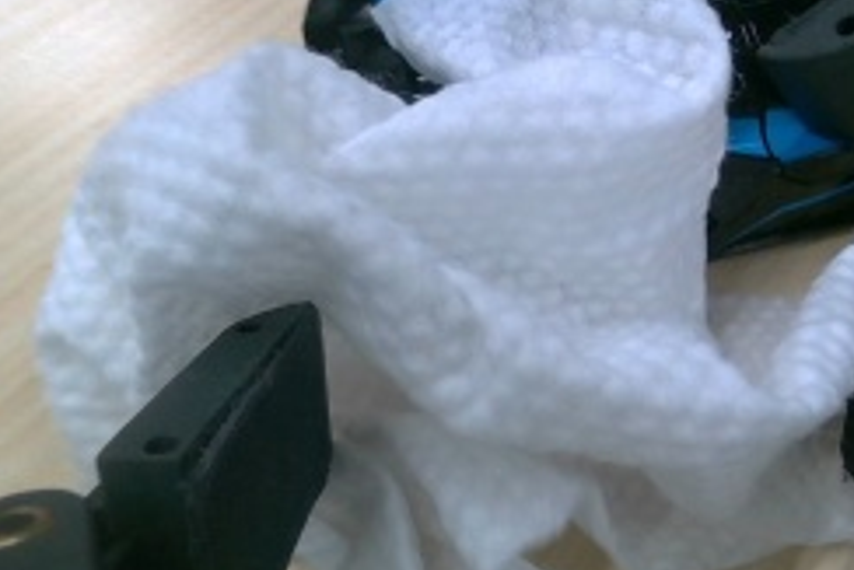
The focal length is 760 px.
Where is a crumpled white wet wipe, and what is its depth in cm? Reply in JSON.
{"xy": [509, 285], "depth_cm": 8.0}
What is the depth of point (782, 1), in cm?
11.6
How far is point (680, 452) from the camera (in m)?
0.075
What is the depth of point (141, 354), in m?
0.086
